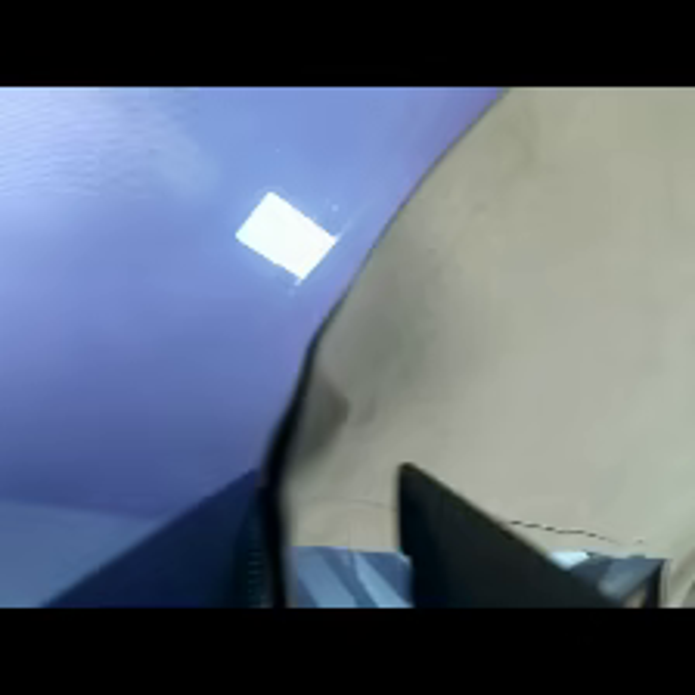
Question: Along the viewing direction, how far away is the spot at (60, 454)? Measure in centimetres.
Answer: Roughly 14.7 cm.

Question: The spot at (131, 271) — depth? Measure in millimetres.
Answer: Around 129 mm.

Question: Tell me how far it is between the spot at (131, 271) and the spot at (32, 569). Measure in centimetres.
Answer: It comes to 7.6 cm.

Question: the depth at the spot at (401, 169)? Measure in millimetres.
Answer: Looks like 147 mm.

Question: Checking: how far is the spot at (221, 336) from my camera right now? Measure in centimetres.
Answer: The spot at (221, 336) sits about 14.9 cm away.

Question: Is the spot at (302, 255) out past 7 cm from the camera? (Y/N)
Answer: Y

